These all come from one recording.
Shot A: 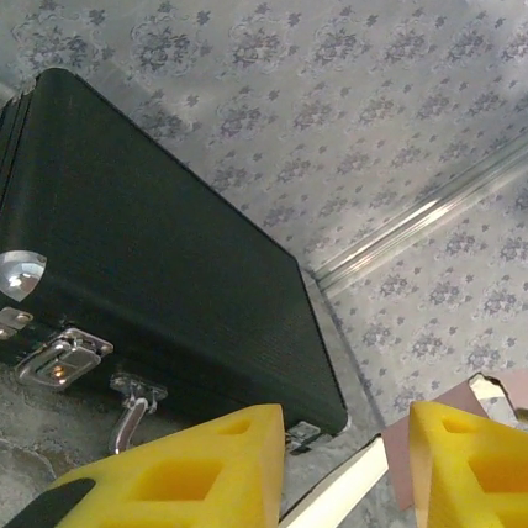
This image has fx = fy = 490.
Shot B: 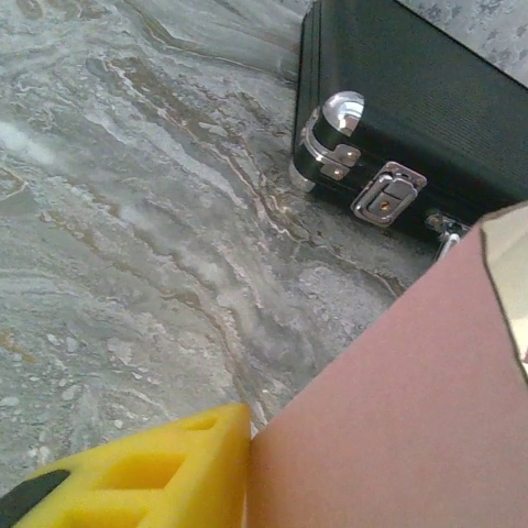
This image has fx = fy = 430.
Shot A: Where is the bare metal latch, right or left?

left

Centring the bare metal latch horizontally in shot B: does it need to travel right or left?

left

